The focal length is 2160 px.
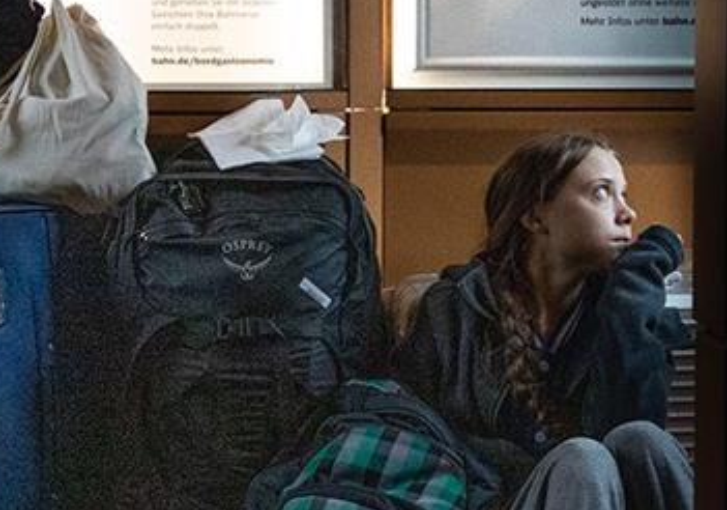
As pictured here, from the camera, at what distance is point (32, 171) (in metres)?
3.46

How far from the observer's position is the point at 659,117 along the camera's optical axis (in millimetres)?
3663

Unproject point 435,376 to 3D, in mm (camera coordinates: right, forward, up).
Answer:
(117, 3477, -195)

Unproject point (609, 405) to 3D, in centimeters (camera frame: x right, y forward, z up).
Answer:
(39, 346, -24)

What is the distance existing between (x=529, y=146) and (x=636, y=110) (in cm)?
19

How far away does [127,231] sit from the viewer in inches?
137

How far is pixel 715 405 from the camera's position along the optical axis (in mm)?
2730

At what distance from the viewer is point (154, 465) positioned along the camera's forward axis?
3.51 metres

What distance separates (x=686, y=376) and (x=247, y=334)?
710 millimetres

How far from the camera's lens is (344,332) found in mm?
3498

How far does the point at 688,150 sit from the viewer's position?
3.64 meters

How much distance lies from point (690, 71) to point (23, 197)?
1.15m

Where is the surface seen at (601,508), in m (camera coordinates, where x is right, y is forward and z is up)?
(0.37, 3.36, -0.39)

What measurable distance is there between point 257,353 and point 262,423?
0.12 m

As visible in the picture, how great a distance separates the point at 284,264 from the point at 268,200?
11 cm

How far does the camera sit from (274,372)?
3.48 metres

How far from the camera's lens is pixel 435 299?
3.55 metres

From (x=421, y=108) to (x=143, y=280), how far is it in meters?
0.59
